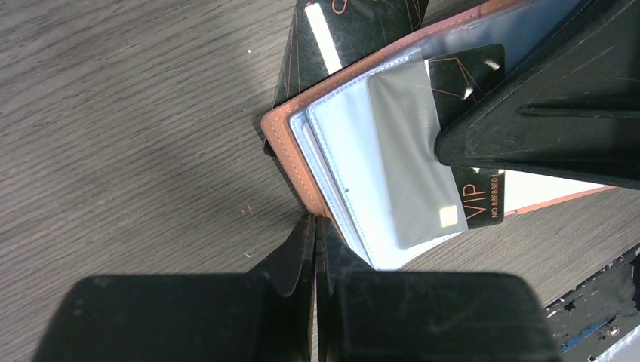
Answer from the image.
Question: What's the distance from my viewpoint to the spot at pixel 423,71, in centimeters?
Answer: The camera is 13.2 cm from the spot at pixel 423,71.

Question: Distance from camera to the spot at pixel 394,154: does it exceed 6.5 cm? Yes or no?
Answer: Yes

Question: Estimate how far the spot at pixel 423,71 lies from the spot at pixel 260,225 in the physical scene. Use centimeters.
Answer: About 9.5 cm.

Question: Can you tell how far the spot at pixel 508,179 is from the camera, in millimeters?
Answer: Close to 153 mm.

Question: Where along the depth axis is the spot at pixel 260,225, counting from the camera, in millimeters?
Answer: Roughly 144 mm from the viewpoint.

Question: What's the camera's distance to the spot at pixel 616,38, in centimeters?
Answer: Somewhere near 9.6 cm.

